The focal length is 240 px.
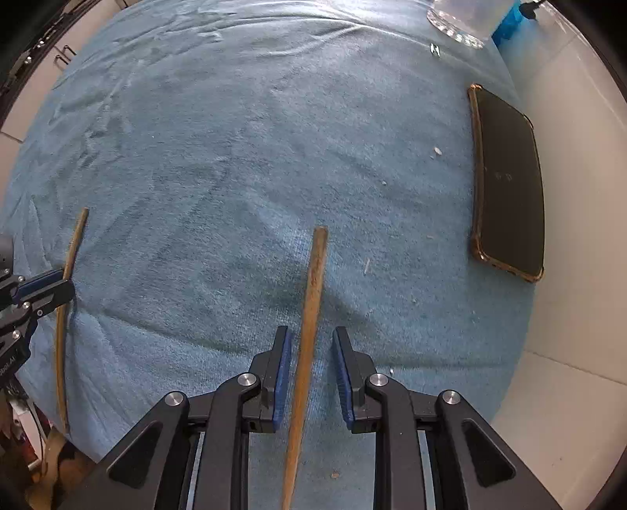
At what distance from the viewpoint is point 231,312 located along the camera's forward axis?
0.384ft

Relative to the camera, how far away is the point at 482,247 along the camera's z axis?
117 millimetres

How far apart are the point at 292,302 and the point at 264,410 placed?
6.2 centimetres

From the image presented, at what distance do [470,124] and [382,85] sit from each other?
6.9cm

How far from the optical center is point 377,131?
119 mm

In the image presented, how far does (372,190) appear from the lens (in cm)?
11.8

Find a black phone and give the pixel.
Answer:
(509, 188)

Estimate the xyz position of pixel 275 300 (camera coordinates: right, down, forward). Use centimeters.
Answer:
(-1.7, 1.4, 11.7)

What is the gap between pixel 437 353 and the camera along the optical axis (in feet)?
0.39

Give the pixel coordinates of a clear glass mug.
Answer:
(458, 19)

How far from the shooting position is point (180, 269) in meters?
0.12

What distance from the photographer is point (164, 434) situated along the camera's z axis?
44mm

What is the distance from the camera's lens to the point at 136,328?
11.5cm

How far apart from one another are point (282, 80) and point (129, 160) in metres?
0.12

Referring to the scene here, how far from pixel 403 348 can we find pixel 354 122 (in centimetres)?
13.0

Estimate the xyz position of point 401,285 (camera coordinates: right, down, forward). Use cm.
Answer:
(4.8, 0.7, 11.8)
